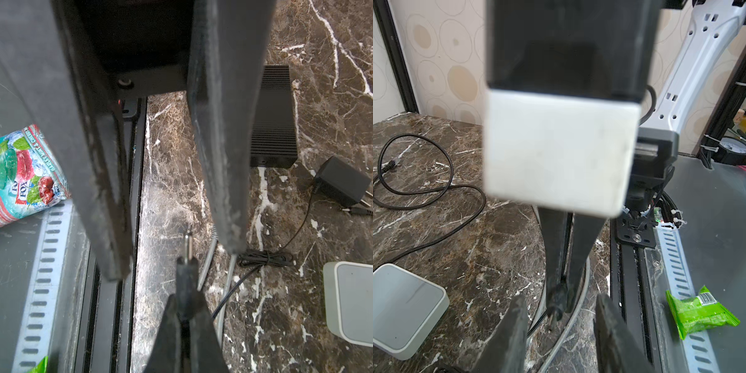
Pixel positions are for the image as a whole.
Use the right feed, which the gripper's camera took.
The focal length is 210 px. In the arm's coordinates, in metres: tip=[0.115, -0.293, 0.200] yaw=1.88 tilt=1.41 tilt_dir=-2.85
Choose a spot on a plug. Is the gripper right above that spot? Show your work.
Plug: pixel (556, 303)
Going straight down, the gripper lands at: (557, 318)
Error right in the image ≈ 0.000 m
Error up in the image ≈ 0.006 m
Image right, in the arm's axes = (cos(yaw), sin(yaw)) = (cos(1.88), sin(1.88)) = (-0.304, 0.953)
Image up, in the arm's axes = (-sin(yaw), cos(yaw)) = (-0.953, -0.304)
Move = error right × image right + error up × image up = 0.000 × (-0.304, 0.953) + 0.006 × (-0.953, -0.304) = (-0.006, -0.002) m
Goal = tip + move = (0.115, -0.293) + (-0.006, -0.002) = (0.109, -0.295) m
Distance to move = √((-0.006)² + (-0.002)²) = 0.006 m
Lined up (within 0.02 m)? 0.006 < 0.02, so yes
